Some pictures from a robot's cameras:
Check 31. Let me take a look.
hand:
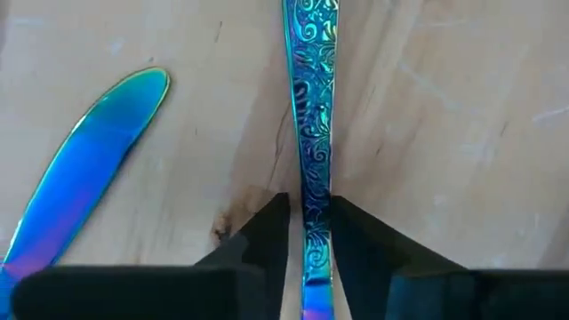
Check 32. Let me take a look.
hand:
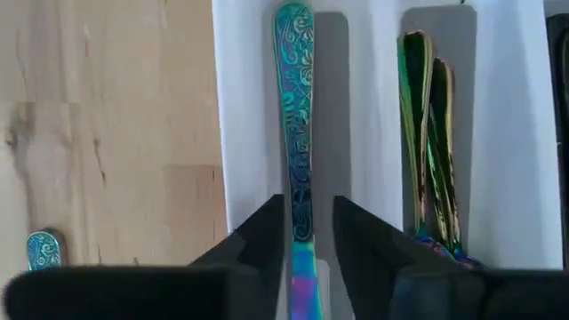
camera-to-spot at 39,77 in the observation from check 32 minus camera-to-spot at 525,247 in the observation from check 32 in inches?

0.9 inches.

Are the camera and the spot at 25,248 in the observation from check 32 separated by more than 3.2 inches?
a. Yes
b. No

a

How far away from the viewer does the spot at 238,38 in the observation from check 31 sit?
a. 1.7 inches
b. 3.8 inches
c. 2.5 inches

b

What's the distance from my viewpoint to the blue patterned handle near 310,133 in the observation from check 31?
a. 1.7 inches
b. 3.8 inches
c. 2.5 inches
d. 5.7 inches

b

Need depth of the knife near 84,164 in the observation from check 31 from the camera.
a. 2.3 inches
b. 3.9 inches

b

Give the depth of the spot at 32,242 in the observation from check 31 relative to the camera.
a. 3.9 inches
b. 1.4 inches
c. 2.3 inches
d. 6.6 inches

a

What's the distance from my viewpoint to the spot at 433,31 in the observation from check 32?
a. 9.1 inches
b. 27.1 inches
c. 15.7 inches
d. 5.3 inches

d

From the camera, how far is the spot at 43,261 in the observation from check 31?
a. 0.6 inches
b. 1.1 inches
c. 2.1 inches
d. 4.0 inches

d

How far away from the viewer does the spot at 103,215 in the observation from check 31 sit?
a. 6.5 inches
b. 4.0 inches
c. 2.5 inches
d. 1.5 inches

b

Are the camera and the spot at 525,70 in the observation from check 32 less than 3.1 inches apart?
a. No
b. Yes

a

